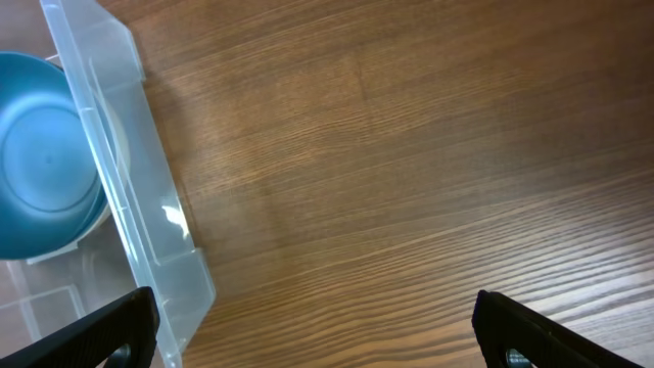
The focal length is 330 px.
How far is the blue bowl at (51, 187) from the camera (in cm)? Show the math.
Real span ≈ 19.1 cm
Opposite edges: (52, 65), (52, 250)
Span in the image = 250 - 65 = 185 px
Distance = focal length × real span / span in the image = 330 × 19.1 / 185 = 34.1 cm
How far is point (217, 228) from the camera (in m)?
0.385
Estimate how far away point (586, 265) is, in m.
0.361
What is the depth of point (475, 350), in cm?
37.3
